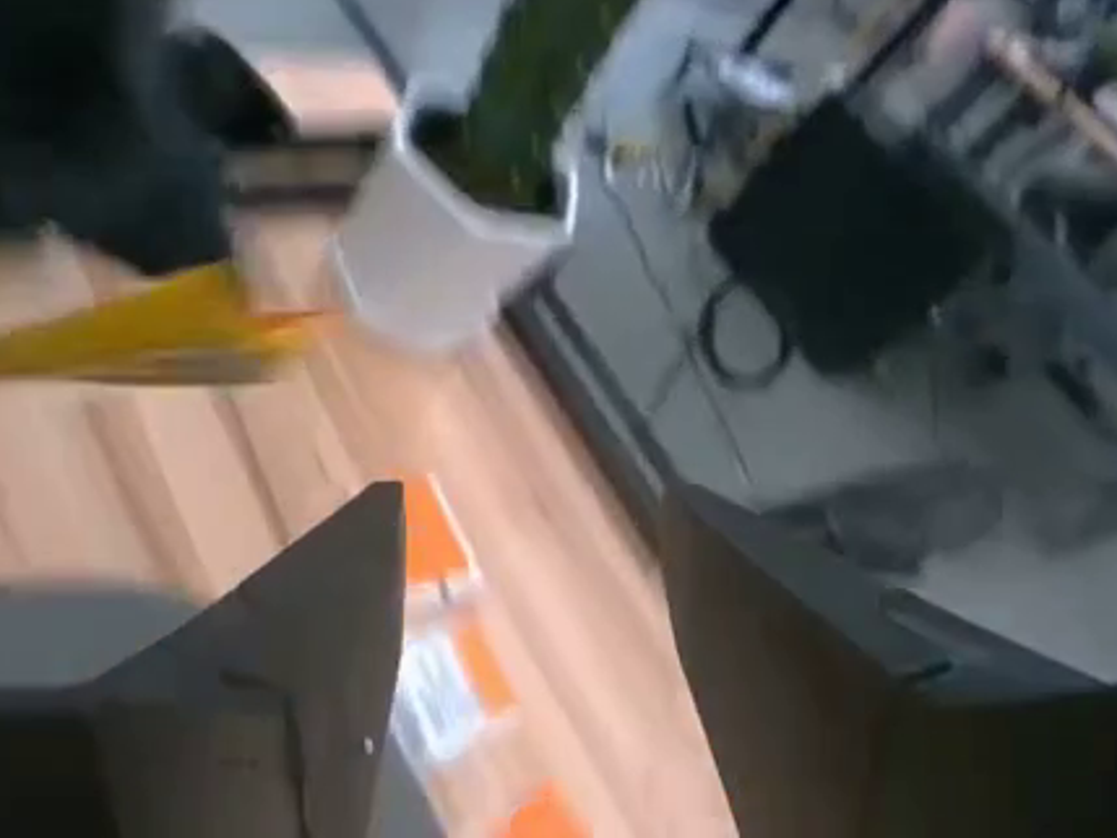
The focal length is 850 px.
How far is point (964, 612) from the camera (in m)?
2.089
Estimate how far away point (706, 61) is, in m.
3.283
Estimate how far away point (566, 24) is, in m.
0.451
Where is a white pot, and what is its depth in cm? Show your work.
Position in the image: (436, 256)
Edge pixels: (360, 186), (535, 273)
Size in pixels = √((535 − 360)² + (273 − 186)²) = 195 px
Physical size ≈ 12.7 cm
Depth = focal length × physical size ÷ size in pixels = 850 × 12.7 ÷ 195 = 55.4 cm
